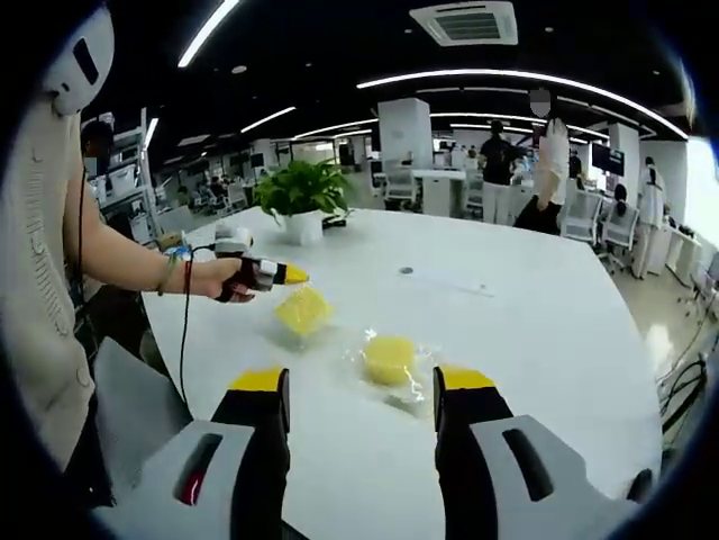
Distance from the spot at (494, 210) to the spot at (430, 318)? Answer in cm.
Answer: 263.0 cm
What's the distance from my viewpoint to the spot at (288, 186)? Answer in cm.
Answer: 77.1 cm
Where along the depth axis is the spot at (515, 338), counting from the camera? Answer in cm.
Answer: 36.6 cm
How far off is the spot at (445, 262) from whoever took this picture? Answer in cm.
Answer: 67.0 cm
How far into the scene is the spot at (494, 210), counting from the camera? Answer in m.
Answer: 2.493 m
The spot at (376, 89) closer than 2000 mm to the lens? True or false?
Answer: False
